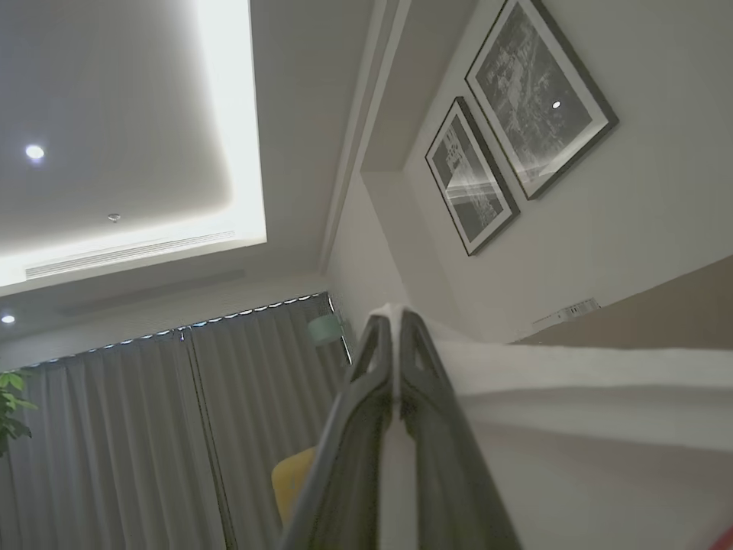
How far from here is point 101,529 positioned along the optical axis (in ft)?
9.536

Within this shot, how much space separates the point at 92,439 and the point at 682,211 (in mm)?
4159

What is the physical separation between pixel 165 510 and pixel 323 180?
9.747 feet

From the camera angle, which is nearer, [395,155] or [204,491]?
[395,155]

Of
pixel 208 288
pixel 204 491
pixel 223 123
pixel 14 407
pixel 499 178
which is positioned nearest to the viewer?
pixel 499 178

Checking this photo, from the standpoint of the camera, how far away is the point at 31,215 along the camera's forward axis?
7.850 ft

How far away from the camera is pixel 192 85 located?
6.285 ft

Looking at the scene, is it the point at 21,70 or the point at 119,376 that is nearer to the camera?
the point at 21,70

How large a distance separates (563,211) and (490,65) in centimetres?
66.0

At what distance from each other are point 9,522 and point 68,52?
3.443 m

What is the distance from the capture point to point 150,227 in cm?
283.2

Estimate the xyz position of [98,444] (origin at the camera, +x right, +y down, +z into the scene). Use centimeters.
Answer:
(-225.4, 142.3, 314.5)

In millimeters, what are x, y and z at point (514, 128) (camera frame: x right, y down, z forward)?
(564, -558, 1399)

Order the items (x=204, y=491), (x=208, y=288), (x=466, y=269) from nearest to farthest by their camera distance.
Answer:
(x=466, y=269), (x=204, y=491), (x=208, y=288)

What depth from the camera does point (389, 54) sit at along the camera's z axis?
1.695m

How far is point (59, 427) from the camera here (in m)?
3.137

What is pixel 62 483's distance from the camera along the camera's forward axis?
9.782 ft

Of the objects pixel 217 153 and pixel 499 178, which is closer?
pixel 499 178

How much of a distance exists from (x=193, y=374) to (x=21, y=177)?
6.703 feet

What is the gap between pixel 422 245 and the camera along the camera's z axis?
2.212m

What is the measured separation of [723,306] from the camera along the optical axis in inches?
24.76

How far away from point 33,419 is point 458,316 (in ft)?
11.756

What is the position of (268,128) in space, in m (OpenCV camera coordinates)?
(-0.540, -0.812, 2.137)
